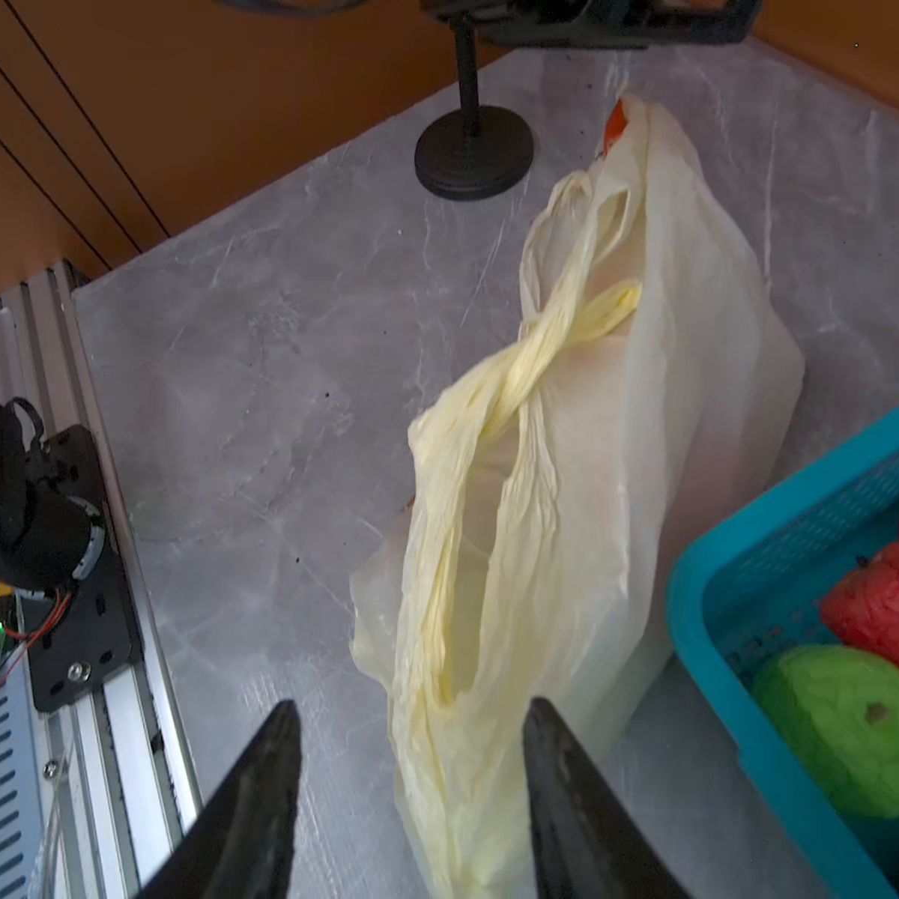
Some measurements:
Q1. To push the teal basket at pixel <828, 494> off the nearer of the photo's left and right edges, which side of it do I poke, right or left?
1) right
2) left
A1. 2

Q2. If this photo were printed on thin paper, held up to a light and viewed from the back, on which side would the green fruit at pixel <854, 716> be: right or left?
1) left
2) right
A2. 1

